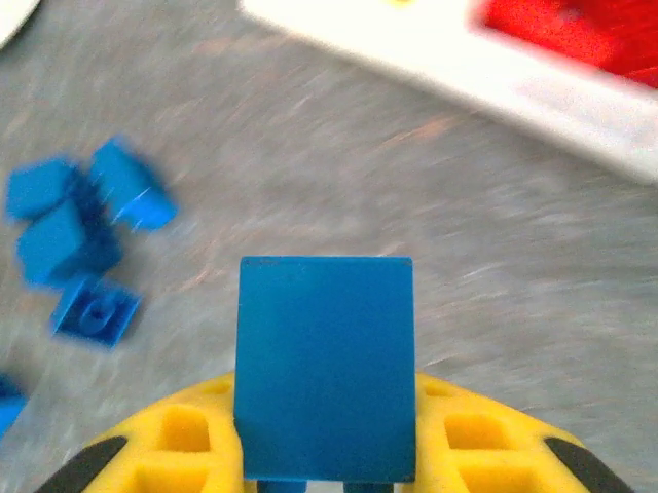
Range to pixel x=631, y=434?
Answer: 16.5cm
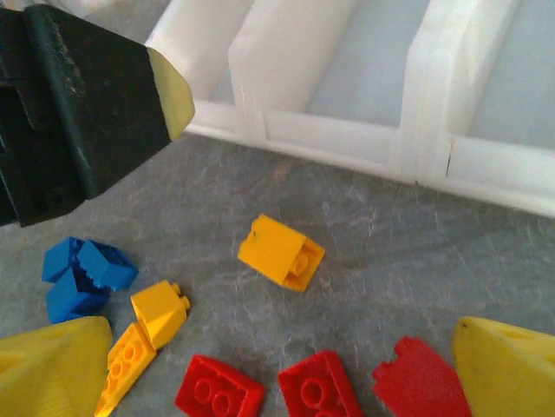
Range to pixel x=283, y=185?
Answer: 26.1cm
